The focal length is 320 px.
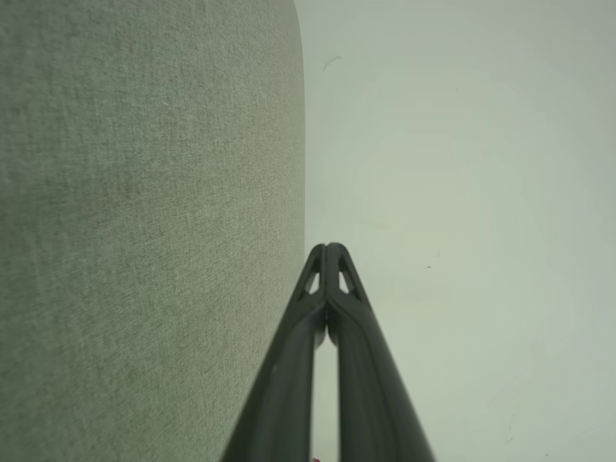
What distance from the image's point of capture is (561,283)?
1.438 feet

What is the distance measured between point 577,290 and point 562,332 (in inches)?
2.59

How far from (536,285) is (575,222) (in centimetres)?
10.6

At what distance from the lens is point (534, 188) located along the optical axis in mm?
441

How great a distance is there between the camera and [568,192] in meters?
0.432

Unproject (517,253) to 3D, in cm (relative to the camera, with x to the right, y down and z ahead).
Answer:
(30.9, 3.4, 44.9)

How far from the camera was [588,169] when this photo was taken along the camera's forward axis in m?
0.428

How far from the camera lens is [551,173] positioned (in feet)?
1.432

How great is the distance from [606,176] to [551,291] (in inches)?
7.37

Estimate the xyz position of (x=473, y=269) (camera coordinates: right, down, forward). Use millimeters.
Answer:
(252, 59, 470)

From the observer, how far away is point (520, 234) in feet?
1.470

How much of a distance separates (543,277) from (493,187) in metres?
0.152

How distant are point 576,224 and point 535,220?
5.7 cm

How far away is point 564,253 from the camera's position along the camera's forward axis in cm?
43.4

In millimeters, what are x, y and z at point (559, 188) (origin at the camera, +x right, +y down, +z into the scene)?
(366, -61, 434)

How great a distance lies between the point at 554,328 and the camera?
0.445 metres

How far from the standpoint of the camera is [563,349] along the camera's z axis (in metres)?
0.448
